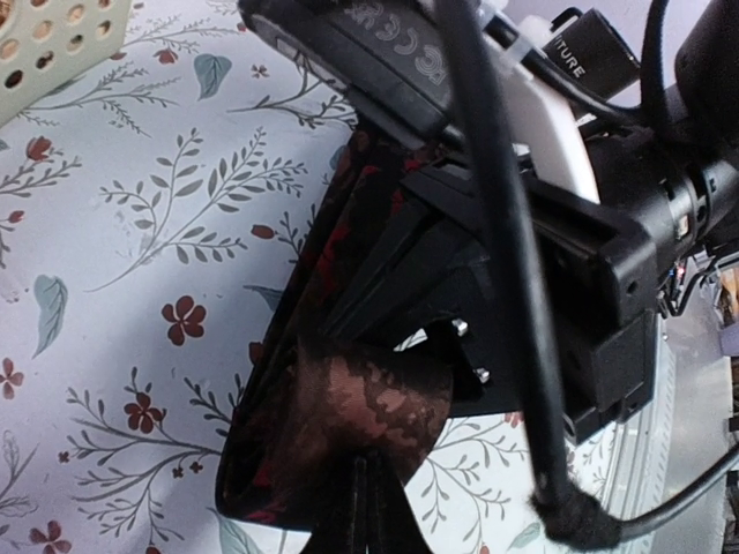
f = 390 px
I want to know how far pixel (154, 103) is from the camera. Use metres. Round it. approximately 0.15 m
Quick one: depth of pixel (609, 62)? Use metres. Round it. approximately 0.28 m
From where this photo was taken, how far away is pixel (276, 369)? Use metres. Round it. approximately 0.13 m
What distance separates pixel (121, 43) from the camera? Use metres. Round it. approximately 0.14 m
